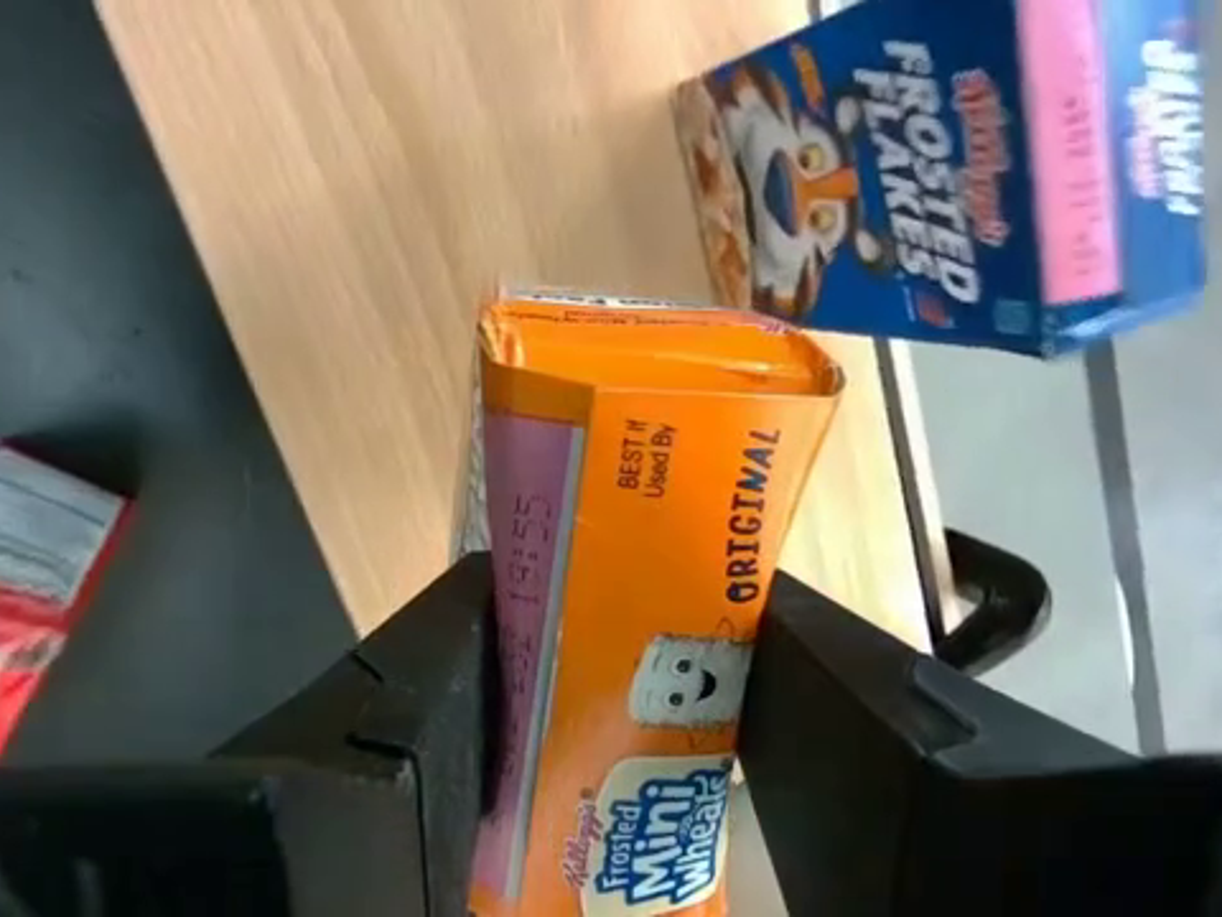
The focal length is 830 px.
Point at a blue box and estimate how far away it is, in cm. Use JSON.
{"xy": [945, 151], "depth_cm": 16.2}
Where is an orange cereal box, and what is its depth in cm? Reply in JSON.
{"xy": [658, 403], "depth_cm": 7.7}
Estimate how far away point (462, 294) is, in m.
0.24
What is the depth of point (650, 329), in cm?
8.4
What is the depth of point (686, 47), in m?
0.24
